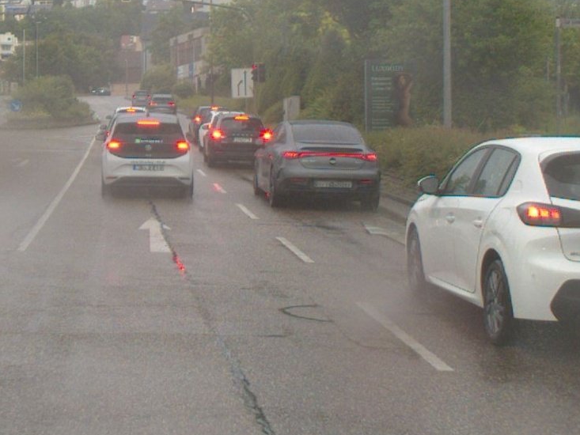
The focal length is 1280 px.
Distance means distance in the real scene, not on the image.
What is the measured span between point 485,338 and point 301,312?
5.68ft

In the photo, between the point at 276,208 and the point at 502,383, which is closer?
the point at 502,383

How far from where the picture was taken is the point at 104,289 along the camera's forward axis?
38.0 ft

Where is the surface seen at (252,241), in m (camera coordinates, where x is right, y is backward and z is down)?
(-0.49, -16.48, 0.29)

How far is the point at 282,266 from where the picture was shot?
13527 millimetres

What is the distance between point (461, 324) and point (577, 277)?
1.69 meters

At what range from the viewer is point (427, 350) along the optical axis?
9011 mm

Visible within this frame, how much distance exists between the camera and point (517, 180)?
8.83 m

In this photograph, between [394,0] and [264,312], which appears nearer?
[264,312]

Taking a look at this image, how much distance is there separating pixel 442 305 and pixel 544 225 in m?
2.39

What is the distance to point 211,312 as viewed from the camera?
10.5 meters

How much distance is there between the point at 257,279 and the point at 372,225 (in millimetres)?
6907

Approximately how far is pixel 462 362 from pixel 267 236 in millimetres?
8624

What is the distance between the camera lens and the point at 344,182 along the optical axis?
22.2 m

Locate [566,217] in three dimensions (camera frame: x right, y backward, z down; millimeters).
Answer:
(1829, -8837, -5)

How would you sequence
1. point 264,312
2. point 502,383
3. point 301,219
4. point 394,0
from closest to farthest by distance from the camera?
point 502,383, point 264,312, point 301,219, point 394,0

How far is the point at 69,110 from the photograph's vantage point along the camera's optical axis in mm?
71137

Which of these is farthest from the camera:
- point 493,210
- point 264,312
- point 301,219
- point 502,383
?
point 301,219

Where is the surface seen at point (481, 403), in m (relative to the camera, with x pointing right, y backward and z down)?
(1.05, -7.33, 0.98)

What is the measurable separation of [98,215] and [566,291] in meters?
12.1

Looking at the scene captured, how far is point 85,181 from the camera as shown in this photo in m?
29.0

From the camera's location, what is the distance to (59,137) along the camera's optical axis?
2224 inches
